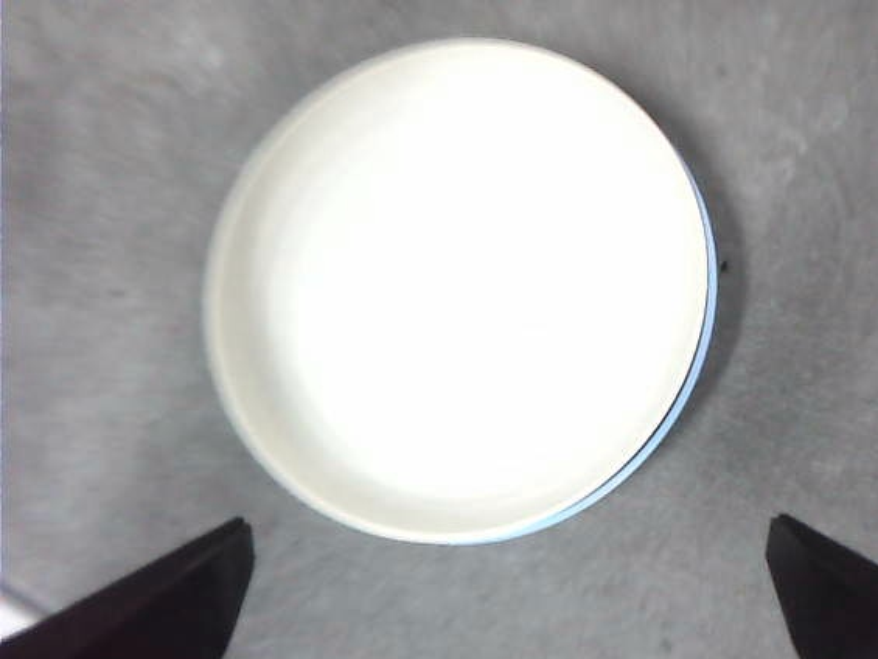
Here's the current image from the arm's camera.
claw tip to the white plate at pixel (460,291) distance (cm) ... 19.8
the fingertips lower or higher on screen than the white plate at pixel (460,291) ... lower
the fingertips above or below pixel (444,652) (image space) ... above
